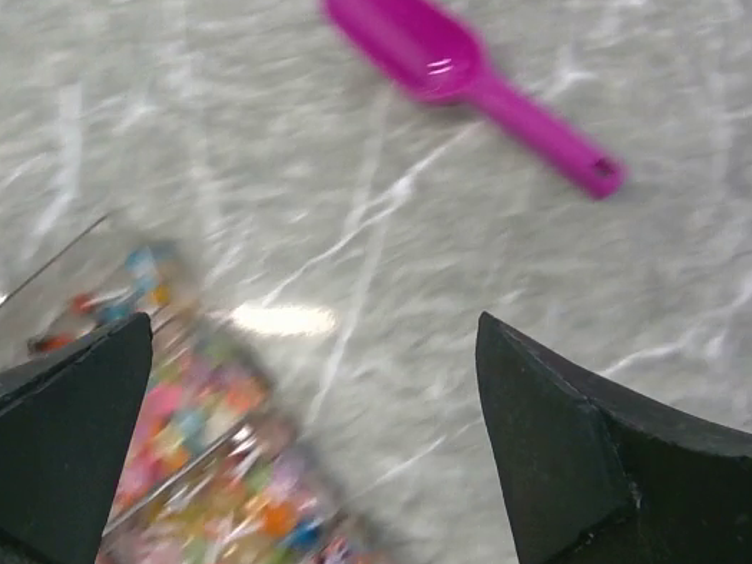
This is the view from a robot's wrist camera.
left or right to line up w/ the magenta plastic scoop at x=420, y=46? right
From the fingertips, how far forward (along the gripper axis) is the magenta plastic scoop (cm)? 27.2cm
